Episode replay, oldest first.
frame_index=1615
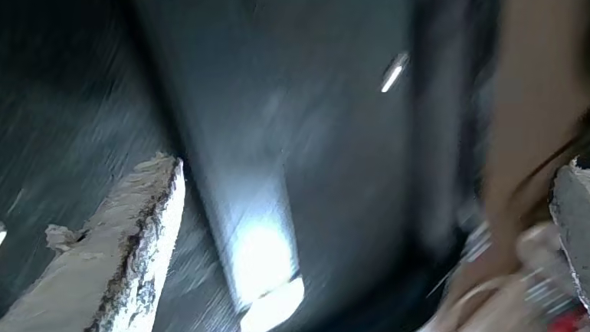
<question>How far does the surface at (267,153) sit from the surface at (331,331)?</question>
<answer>9.6 in</answer>
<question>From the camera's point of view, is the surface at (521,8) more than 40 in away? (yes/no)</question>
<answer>no</answer>
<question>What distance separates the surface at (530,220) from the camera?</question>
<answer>25.4 in</answer>
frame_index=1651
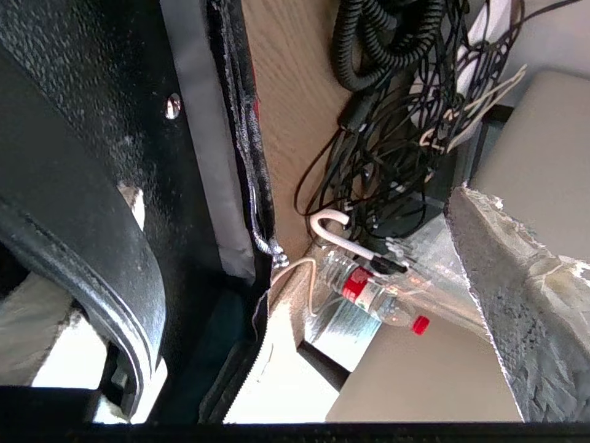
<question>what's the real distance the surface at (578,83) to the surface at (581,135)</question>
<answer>4.9 in</answer>
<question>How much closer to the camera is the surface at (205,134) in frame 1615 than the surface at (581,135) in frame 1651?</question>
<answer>17.5 in</answer>
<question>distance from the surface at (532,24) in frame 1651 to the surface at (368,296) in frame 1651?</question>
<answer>24.7 in</answer>
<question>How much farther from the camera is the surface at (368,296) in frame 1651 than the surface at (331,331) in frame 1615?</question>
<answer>7.1 in</answer>
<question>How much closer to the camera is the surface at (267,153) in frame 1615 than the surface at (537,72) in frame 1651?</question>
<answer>20.4 in</answer>
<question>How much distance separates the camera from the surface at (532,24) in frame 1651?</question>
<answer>31.7 in</answer>
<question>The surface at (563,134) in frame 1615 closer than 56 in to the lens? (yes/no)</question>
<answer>yes</answer>
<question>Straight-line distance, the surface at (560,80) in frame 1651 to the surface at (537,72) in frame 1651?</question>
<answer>2.1 in</answer>
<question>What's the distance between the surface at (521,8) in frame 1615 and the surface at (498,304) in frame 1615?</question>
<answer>18.3 in</answer>
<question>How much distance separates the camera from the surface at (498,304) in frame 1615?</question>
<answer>28.5 in</answer>
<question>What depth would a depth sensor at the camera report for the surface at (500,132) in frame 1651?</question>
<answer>32.7 in</answer>
